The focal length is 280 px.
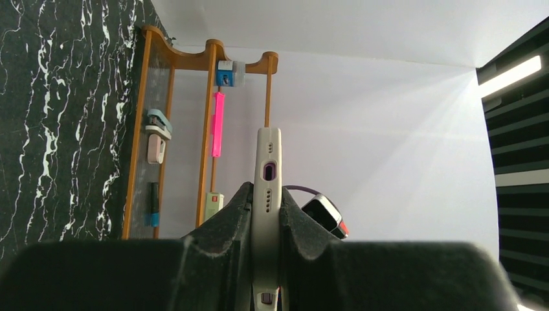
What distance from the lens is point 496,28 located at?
70.2 cm

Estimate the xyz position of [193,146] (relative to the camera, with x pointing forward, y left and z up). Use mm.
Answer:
(787, 212, 34)

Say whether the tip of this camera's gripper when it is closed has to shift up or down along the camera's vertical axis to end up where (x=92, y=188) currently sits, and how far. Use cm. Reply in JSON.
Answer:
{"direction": "down", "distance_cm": 3.4}

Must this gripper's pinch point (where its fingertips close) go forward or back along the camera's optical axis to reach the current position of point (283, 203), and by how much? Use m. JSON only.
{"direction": "back", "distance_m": 0.036}

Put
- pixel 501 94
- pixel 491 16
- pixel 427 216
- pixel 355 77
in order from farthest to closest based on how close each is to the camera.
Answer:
pixel 501 94 → pixel 355 77 → pixel 427 216 → pixel 491 16

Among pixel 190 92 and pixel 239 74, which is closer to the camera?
pixel 239 74

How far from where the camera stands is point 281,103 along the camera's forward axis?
2.761 ft

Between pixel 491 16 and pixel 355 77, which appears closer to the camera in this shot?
pixel 491 16

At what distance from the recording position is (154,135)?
2.111 ft

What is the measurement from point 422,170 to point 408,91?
0.809 feet

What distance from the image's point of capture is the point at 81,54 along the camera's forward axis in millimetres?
417

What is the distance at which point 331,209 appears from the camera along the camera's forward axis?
32.8 centimetres

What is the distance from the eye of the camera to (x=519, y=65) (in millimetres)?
1913

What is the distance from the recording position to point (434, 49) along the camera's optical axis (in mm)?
804

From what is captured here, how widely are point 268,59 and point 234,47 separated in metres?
0.219

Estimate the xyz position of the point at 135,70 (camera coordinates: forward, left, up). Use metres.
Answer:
(0.596, 0.287, 0.188)

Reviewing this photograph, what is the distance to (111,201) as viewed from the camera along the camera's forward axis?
0.527 meters

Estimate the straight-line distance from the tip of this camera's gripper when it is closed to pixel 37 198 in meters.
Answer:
0.354

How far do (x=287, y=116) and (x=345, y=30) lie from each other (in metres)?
0.281

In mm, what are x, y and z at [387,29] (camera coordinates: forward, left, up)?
(736, -313, 341)

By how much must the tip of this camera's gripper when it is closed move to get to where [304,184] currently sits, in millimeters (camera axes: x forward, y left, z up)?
(665, -104, -58)

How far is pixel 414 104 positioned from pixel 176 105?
27.98 inches

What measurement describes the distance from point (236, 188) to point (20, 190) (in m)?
0.504

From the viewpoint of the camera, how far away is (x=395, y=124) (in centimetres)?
83.4

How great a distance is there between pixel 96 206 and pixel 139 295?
0.533 metres

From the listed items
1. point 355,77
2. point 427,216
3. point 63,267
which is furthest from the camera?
point 355,77
